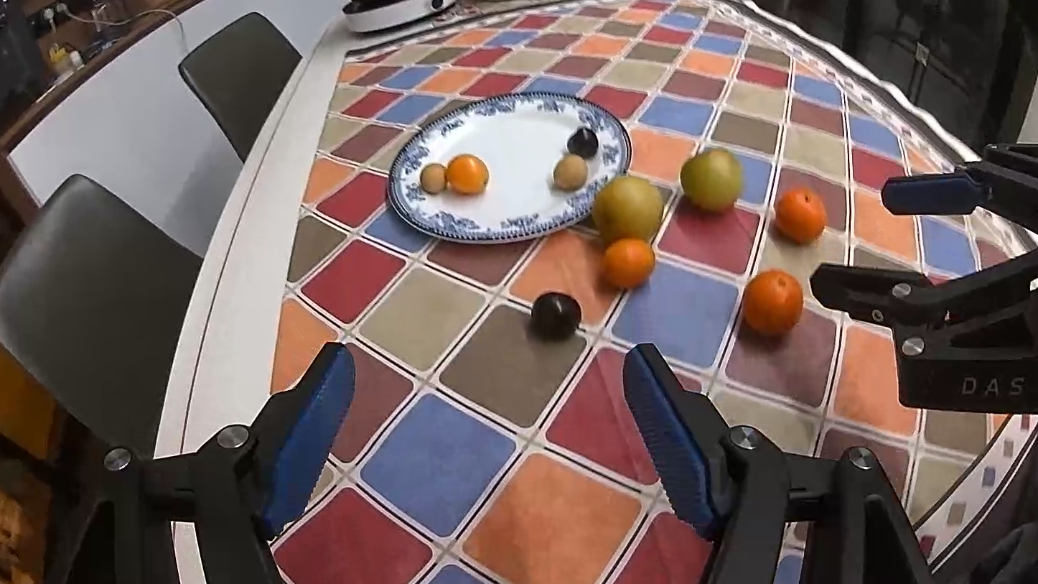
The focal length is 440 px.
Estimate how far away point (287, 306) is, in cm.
32.6
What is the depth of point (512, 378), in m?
0.25
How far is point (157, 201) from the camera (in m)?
0.87
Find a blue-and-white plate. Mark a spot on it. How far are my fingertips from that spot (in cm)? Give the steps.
Where the fingertips would meet: at (488, 350), depth: about 13.1 cm
Blue-and-white plate: at (520, 133), depth: about 42.6 cm
Forward = object depth - fingertip depth = 42.6 - 13.1 = 29.5 cm
Right of the fingertips: about 3.1 cm
Down from the fingertips: about -13.4 cm
Straight-line distance = sqrt(forward^2 + right^2 + down^2) = sqrt(29.5^2 + 3.1^2 + (-13.4)^2) = 32.5 cm
